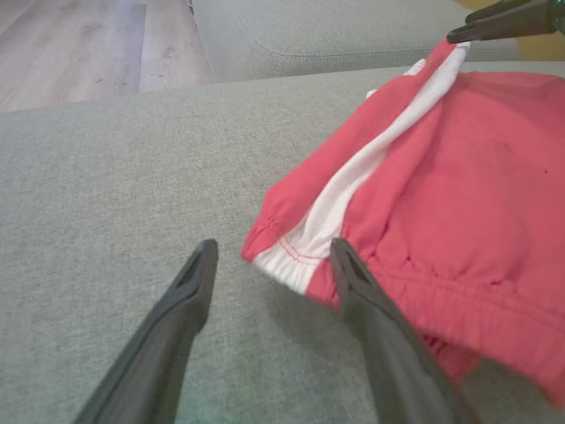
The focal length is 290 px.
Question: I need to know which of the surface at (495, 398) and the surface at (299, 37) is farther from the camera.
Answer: surface at (299, 37)

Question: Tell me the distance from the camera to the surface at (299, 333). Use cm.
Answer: 11.3

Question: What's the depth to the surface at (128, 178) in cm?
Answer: 16.9

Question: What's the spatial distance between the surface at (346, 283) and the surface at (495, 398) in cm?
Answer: 7.9

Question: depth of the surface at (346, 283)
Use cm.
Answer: 8.4

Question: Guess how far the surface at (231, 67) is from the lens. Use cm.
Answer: 55.5

